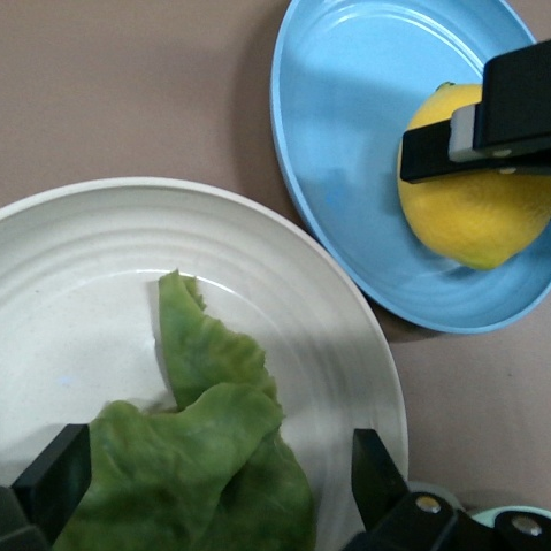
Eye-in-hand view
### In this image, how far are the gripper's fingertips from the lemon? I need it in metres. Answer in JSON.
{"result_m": 0.14}

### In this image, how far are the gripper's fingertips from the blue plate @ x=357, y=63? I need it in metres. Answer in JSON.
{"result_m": 0.20}

